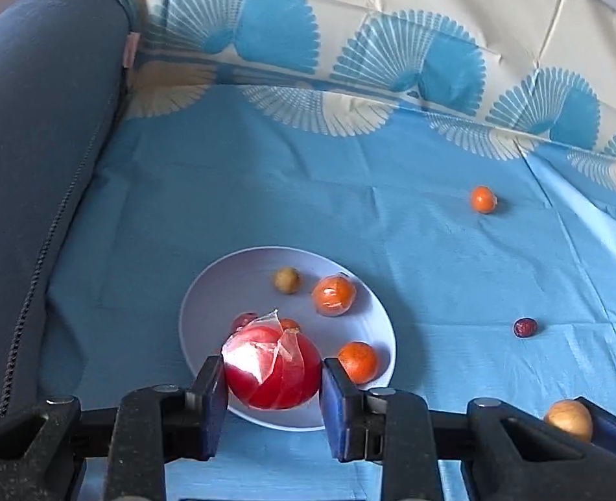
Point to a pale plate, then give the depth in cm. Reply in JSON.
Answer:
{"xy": [219, 296], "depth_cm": 44.4}

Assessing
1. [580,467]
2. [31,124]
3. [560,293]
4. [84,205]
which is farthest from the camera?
[560,293]

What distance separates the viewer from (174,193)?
21.50 inches

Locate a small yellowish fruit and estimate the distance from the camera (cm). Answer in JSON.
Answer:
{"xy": [287, 280], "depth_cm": 46.9}

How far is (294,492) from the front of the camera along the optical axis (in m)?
0.345

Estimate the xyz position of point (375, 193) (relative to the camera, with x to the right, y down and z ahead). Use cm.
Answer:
(8.9, -7.4, 62.8)

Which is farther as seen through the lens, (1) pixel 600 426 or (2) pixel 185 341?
(2) pixel 185 341

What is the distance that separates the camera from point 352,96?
2.448ft

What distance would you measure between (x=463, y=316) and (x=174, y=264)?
0.317 metres

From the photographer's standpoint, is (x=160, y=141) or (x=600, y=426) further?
(x=160, y=141)

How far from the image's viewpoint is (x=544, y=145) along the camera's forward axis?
820 mm

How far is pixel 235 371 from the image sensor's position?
139 millimetres

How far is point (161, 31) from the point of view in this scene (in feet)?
2.133

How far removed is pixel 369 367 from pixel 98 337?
23.9 cm

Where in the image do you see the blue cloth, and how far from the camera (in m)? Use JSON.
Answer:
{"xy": [582, 286], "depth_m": 0.598}

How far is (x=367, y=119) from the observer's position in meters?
0.739

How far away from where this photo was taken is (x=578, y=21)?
697mm

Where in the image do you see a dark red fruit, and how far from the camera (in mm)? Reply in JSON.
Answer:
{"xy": [524, 328], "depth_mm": 503}

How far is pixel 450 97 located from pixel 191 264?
0.543m

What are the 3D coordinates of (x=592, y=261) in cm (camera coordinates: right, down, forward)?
(43.1, 1.6, 64.0)

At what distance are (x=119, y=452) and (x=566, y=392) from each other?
525mm
